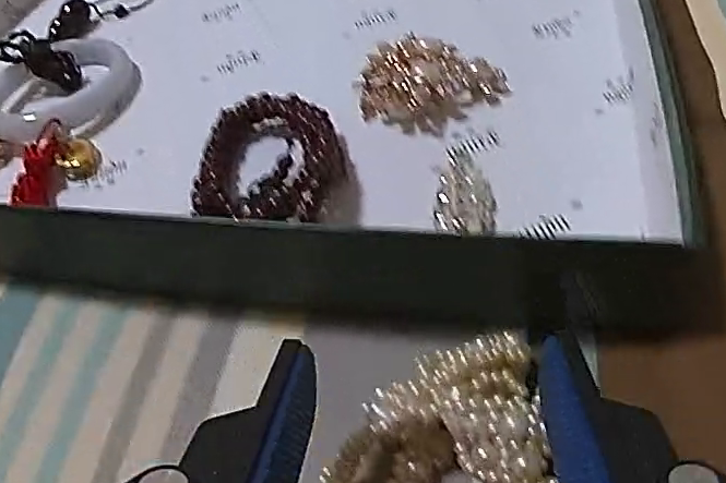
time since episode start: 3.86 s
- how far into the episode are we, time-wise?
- 3.86 s
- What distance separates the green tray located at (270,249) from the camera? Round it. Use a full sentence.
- Along the camera's viewing axis, the green tray located at (270,249) is 15 cm out.
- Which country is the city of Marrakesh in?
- Marrakesh is in Morocco.
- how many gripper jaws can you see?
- two
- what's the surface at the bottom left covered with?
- striped cloth
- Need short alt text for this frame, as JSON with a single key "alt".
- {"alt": "Gripper jaws around pale shiny beads, with more beaded jewelry in a white-lined box behind"}
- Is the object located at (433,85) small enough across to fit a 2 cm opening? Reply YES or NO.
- NO
